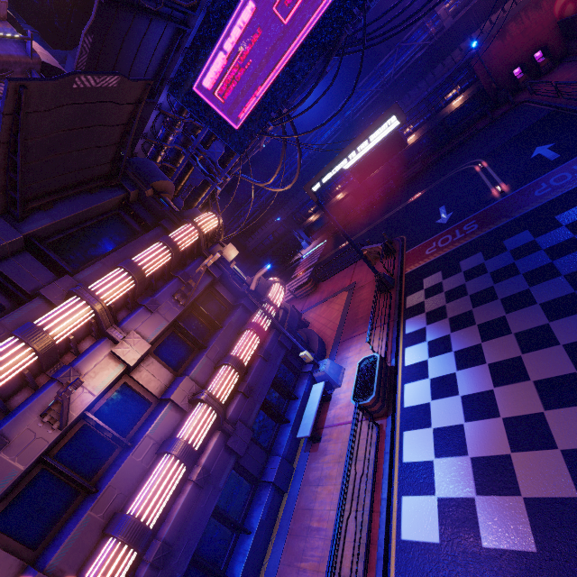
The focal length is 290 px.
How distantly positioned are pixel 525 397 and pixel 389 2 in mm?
43967

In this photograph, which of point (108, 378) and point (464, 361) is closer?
point (108, 378)

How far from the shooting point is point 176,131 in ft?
53.3

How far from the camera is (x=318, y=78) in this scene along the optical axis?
42.7 feet

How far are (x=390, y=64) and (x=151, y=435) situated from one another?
3613cm

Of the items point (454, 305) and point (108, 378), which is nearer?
point (108, 378)

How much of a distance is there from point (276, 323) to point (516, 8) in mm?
33758

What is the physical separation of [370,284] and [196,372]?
12.1m

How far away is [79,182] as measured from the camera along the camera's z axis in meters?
9.85

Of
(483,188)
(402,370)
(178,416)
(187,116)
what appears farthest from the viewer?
(483,188)

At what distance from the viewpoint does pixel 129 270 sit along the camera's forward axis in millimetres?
9016

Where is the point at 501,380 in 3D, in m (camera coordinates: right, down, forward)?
(5.98, 2.57, 8.09)

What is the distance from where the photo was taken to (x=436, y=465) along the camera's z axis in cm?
761

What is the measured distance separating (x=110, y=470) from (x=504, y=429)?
10127 millimetres

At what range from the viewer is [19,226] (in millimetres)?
8344

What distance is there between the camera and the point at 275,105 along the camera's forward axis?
13.8m

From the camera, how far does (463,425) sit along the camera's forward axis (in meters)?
7.88

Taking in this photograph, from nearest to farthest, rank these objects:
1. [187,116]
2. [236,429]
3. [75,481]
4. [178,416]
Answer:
[75,481] → [178,416] → [236,429] → [187,116]

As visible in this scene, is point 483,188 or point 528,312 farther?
point 483,188

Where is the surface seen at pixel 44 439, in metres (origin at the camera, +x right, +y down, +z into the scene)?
(-5.73, 3.55, 6.78)

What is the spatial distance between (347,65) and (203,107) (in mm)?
45001

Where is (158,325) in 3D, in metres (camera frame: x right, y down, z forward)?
(-4.45, 1.28, 9.85)

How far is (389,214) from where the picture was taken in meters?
27.1
